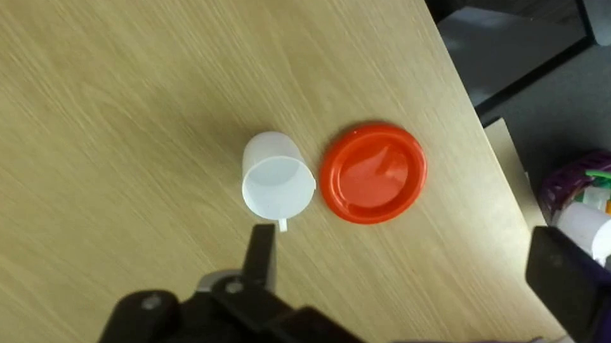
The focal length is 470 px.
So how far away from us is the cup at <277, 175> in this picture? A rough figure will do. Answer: 50 cm.
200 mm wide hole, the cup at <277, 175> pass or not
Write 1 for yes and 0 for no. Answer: 1
